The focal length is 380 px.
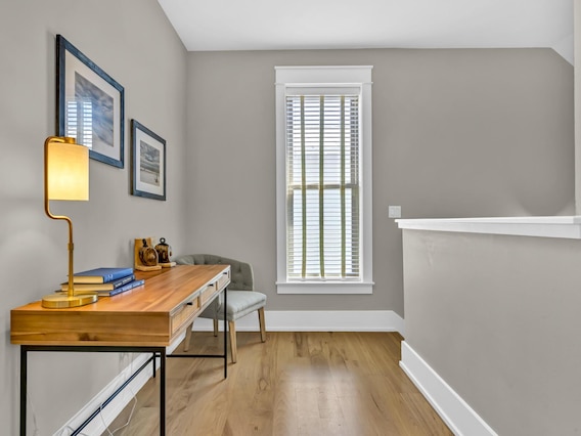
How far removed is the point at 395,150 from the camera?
147 inches

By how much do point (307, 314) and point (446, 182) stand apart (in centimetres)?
185

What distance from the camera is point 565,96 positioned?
3764 millimetres

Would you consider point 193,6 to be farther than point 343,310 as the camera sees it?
No

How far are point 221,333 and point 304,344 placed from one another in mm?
810

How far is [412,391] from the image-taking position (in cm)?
241

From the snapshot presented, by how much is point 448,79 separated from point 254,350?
311 centimetres

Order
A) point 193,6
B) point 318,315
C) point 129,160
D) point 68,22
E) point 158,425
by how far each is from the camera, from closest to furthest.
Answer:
point 68,22
point 158,425
point 129,160
point 193,6
point 318,315

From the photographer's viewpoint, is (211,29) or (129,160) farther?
(211,29)

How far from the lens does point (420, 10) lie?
312cm

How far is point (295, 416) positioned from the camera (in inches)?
82.5

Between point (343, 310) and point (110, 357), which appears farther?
point (343, 310)

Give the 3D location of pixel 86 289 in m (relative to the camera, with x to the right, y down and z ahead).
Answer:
(-0.79, 0.28, 1.46)

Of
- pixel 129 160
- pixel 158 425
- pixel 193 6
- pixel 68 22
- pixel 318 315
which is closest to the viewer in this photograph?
pixel 68 22

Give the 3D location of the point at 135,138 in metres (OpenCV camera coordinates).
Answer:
(-0.99, -0.50, 2.40)

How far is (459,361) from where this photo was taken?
76.7 inches

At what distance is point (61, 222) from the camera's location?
5.32ft

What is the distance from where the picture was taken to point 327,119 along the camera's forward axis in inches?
148

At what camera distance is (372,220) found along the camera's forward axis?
373 centimetres

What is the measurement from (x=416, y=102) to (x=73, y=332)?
351 centimetres

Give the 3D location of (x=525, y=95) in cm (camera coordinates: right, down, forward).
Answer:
(227, -118, 378)

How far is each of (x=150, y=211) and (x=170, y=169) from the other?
61 cm

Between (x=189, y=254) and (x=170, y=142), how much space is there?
1.07m
